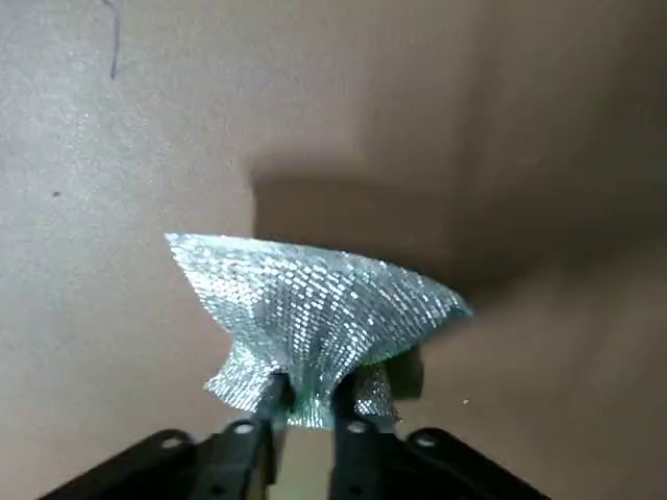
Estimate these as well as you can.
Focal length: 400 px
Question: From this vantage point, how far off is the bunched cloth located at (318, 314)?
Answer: 5.2 inches

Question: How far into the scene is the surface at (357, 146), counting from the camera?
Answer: 4.8 inches

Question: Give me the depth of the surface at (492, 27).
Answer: 4.0 inches

